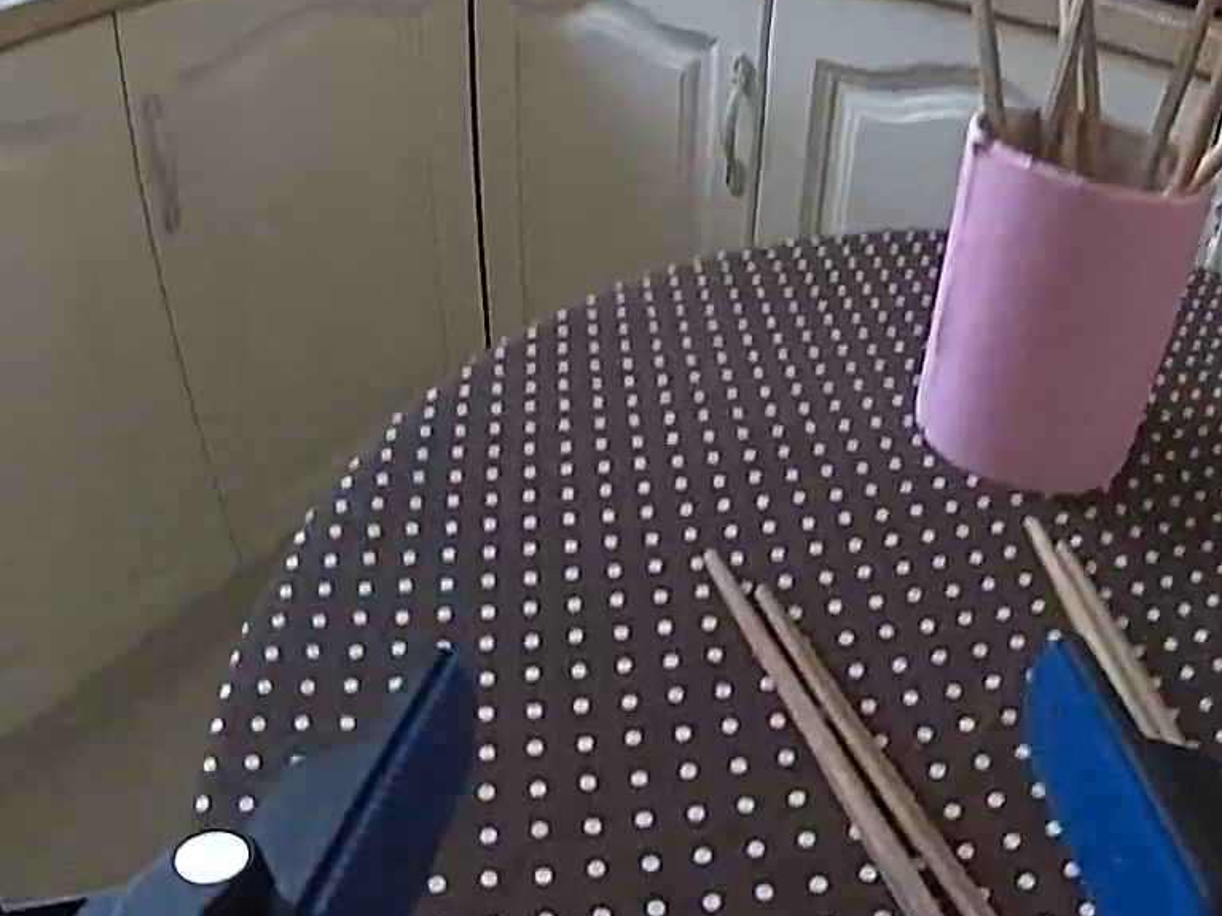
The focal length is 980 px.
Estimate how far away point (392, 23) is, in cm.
98.9
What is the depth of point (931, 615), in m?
0.288
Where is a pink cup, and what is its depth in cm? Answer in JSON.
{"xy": [1061, 273], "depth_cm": 27.9}
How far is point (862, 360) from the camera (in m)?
0.403
